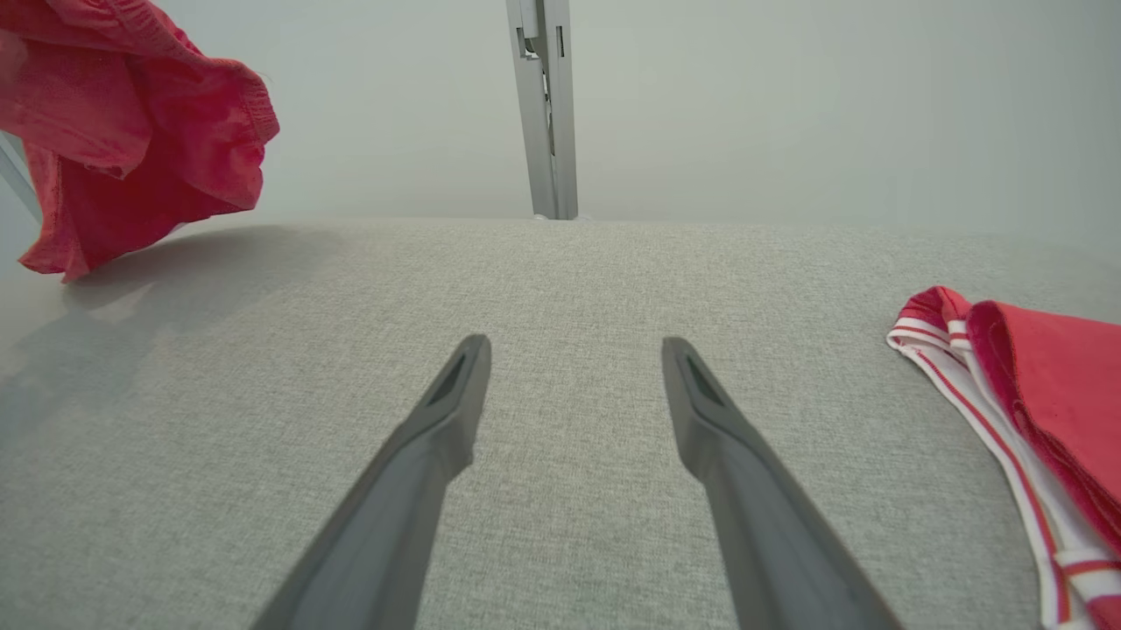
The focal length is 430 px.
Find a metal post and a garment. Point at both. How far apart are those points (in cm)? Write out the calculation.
Metal post: pixel (543, 106), depth ≈ 61.4 cm
Garment: pixel (132, 130), depth ≈ 28.5 cm
Offset across the image ≈ 32.1 cm
Depth offset = 61.4 - 28.5 = 32.9 cm
Straight-line distance = √(offset across the image² + depth offset²) = √(32.1² + 32.9²) = 46.0 cm
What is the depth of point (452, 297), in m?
0.289
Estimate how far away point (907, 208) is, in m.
0.600
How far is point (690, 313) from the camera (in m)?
0.258
